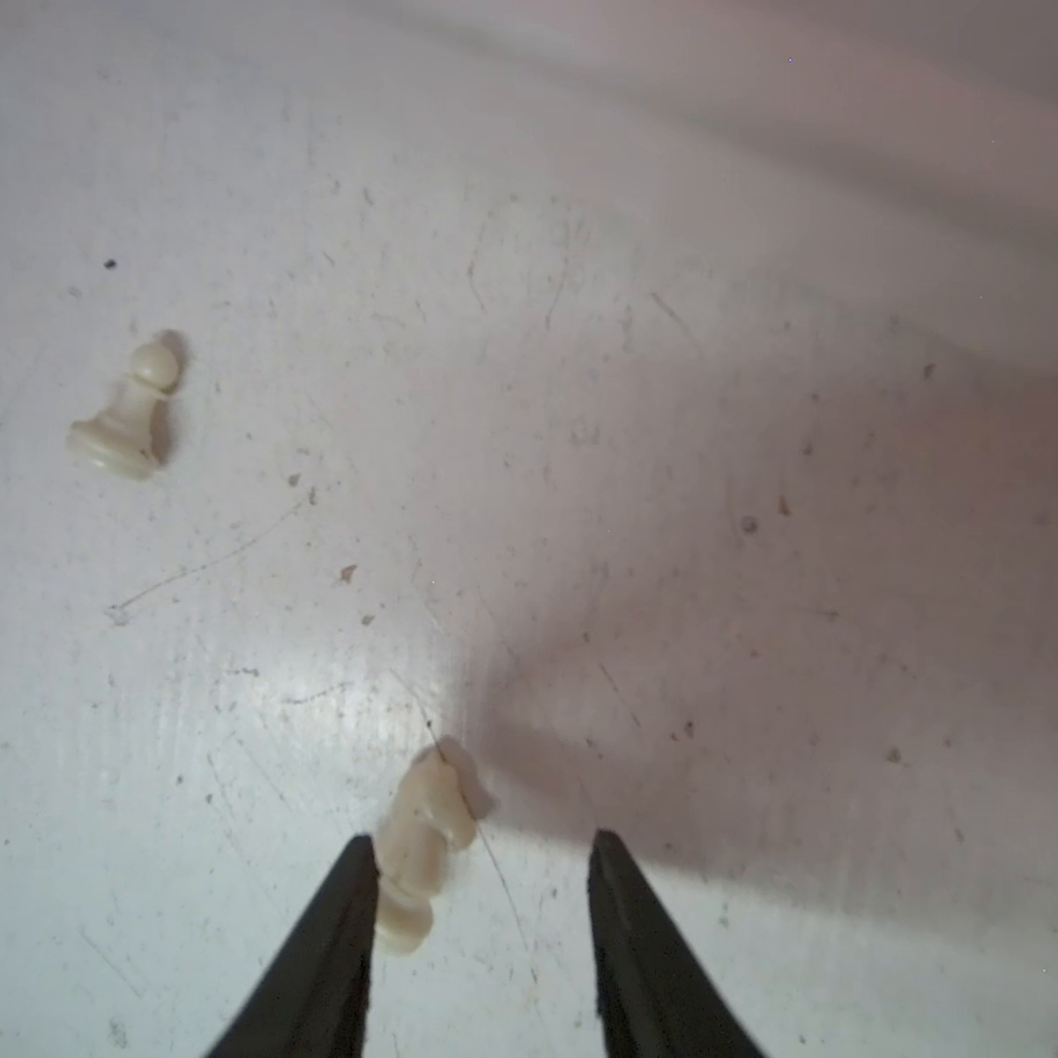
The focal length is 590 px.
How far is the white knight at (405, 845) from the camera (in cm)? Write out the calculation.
Physical size ≈ 1.5 cm
Edge pixels: (377, 832), (445, 865)
Size in the image = √((445 − 377)² + (865 − 832)²) = 76 px
Distance from the camera = focal length × physical size ÷ size in the image = 590 × 1.5 ÷ 76 = 11.6 cm
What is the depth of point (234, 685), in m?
0.13
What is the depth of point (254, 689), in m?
0.13
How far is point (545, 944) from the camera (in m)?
0.12
